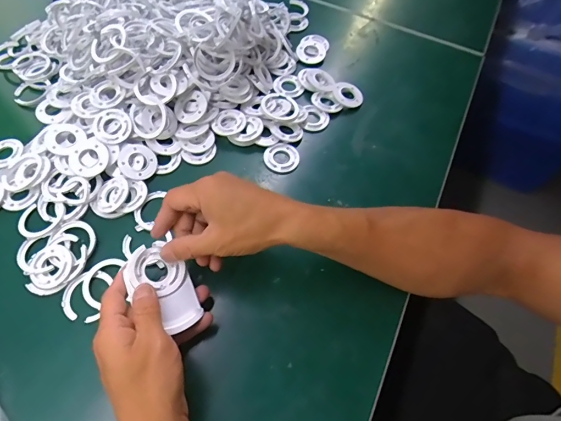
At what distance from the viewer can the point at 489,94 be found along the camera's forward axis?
4.006 feet

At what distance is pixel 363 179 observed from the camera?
18.07 inches

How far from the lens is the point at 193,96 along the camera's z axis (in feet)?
1.503

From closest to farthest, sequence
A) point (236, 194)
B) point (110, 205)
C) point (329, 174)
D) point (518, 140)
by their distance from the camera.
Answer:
point (236, 194) < point (110, 205) < point (329, 174) < point (518, 140)

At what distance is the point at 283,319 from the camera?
0.379 meters

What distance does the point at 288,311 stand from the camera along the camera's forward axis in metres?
0.381

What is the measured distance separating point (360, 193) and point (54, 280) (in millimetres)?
346

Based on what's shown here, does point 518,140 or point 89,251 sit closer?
point 89,251

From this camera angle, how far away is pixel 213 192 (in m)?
0.316

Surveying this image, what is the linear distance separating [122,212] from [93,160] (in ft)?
0.230

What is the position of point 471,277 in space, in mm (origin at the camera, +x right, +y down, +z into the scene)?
(173, 60, 353)

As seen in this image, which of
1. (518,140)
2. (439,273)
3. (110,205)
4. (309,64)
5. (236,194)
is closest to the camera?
(236,194)

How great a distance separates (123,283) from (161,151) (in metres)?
0.180

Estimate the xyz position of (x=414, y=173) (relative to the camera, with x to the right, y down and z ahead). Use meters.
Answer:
(0.165, -0.046, 0.467)

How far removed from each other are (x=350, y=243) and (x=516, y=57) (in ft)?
3.631

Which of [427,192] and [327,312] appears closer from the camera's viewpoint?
[327,312]

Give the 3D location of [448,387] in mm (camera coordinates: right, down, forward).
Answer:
(209, 220, 493)

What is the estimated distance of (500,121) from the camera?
126.6 cm

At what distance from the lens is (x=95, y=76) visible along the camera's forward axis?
1.487ft

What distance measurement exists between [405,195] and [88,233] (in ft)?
1.190

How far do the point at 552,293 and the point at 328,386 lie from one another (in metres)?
0.204

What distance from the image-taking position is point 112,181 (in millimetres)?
423
